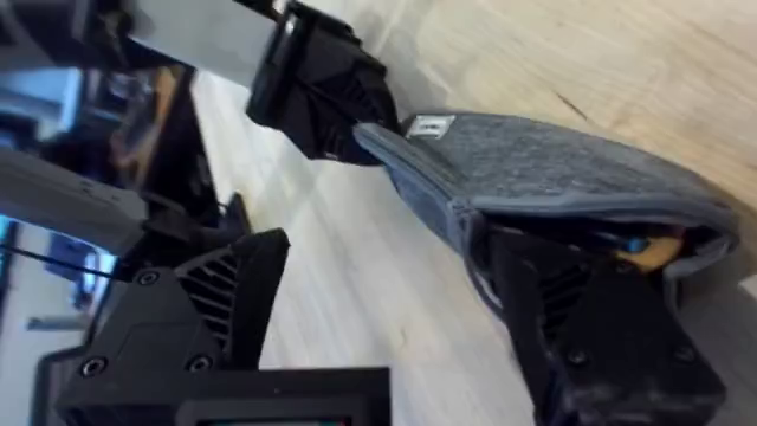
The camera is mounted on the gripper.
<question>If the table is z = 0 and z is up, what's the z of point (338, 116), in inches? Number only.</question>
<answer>3.0</answer>
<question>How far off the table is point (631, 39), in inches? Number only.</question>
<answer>0.0</answer>
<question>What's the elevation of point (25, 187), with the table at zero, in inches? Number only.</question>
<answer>10.0</answer>
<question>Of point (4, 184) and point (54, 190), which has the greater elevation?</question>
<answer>point (4, 184)</answer>
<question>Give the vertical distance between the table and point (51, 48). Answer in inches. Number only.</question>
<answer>9.9</answer>
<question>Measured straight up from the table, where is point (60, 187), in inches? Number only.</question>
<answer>8.9</answer>
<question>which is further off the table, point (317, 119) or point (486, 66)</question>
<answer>point (317, 119)</answer>
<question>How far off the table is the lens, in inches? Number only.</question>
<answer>9.7</answer>
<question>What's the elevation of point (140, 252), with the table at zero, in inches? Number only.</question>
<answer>5.6</answer>
